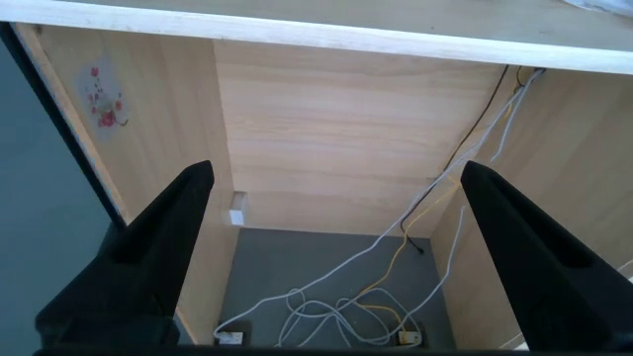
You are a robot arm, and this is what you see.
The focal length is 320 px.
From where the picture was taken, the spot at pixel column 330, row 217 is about 1.251 m away.
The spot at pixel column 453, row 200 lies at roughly 1.159 m from the camera.
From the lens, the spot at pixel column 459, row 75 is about 0.841 m away.
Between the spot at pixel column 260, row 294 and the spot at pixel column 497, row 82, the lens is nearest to the spot at pixel column 497, row 82.
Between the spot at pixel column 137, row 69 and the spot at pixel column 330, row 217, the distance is 0.888 m.
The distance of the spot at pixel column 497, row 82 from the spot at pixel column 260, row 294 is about 0.969 m.
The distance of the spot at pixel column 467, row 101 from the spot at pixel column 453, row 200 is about 0.391 m.
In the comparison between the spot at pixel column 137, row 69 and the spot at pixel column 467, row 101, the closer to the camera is the spot at pixel column 137, row 69.
